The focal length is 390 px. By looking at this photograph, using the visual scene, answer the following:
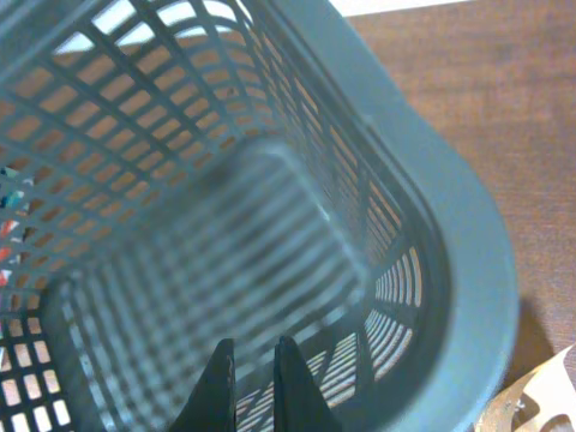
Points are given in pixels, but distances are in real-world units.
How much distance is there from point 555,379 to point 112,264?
45.3 cm

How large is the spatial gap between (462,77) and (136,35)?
1.093ft

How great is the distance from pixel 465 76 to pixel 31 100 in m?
0.409

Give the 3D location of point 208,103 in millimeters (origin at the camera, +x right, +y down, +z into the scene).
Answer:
(-75, -104, 358)

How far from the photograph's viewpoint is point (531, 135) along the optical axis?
39.7cm

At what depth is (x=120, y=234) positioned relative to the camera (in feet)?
1.461

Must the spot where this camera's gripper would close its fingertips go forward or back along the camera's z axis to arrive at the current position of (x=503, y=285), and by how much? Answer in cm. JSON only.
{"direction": "forward", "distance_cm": 2.9}

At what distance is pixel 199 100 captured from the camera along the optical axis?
0.349 meters

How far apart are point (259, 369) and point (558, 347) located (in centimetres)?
26.8

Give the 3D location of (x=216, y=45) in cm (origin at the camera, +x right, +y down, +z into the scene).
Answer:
(-5.5, -13.2, 29.6)

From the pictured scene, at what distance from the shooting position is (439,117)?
42.2cm

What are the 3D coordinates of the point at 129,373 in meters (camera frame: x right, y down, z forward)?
(-0.173, 0.172, 0.412)

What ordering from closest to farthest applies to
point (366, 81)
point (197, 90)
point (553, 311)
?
point (366, 81) < point (197, 90) < point (553, 311)

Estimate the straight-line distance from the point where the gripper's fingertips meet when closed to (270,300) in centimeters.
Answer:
30.4

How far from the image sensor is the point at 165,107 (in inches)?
13.20

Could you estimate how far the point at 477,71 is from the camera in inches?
16.66

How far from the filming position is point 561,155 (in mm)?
387

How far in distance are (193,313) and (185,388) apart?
0.075 meters

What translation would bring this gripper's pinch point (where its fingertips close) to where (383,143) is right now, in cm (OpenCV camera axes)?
(4.1, -6.1, 4.7)

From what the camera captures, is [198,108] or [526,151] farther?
[526,151]

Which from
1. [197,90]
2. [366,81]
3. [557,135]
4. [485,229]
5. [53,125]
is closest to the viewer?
[485,229]

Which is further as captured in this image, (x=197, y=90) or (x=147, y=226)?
(x=147, y=226)

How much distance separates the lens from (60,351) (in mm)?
428

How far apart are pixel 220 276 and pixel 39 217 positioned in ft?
0.620

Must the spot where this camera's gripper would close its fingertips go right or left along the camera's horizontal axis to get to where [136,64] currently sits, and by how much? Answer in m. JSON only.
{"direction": "left", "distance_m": 0.109}

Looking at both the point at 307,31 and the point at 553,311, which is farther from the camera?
the point at 553,311

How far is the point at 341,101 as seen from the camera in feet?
0.501
